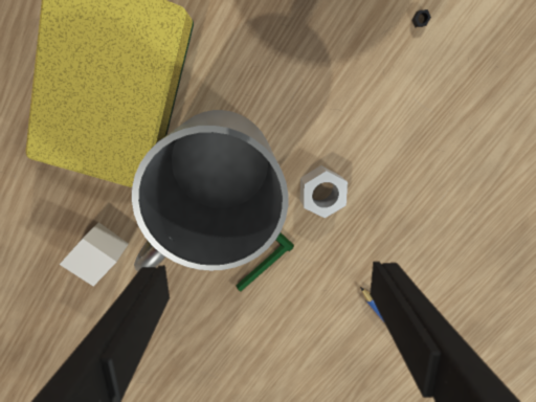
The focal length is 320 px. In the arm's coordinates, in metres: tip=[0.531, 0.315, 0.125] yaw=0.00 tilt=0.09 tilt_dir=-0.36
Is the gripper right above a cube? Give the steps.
Cube: at (94, 254)
Spot straight below the gripper: (251, 169)
Offset right in the picture ≈ -0.114 m
Offset up in the picture ≈ -0.052 m
Picture right, in the arm's axes = (cos(yaw), sin(yaw)) = (cos(0.00), sin(0.00)) = (1.000, 0.000)
Picture up, in the arm's axes = (-sin(yaw), cos(yaw)) = (0.000, 1.000)
Move = offset right × picture right + offset up × picture up = -0.114 × (1.000, 0.000) + (-0.052) × (0.000, 1.000) = (-0.114, -0.052) m
Target = tip + move = (0.531, 0.315) + (-0.114, -0.052) = (0.417, 0.263) m
Length of the move = √((-0.114)² + (-0.052)²) = 0.125 m
Lined up (within 0.02 m)? 0.125 ≥ 0.02, so no
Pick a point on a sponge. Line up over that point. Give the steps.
Sponge: at (105, 83)
Spot straight below the gripper: (251, 169)
Offset right in the picture ≈ -0.082 m
Offset up in the picture ≈ 0.062 m
Picture right, in the arm's axes = (cos(yaw), sin(yaw)) = (cos(0.00), sin(0.00)) = (1.000, 0.000)
Picture up, in the arm's axes = (-sin(yaw), cos(yaw)) = (0.000, 1.000)
Move = offset right × picture right + offset up × picture up = -0.082 × (1.000, 0.000) + 0.062 × (0.000, 1.000) = (-0.082, 0.062) m
Target = tip + move = (0.531, 0.315) + (-0.082, 0.062) = (0.449, 0.377) m
Length of the move = √((-0.082)² + 0.062²) = 0.103 m
Lined up already (within 0.02 m)? 0.103 ≥ 0.02, so no
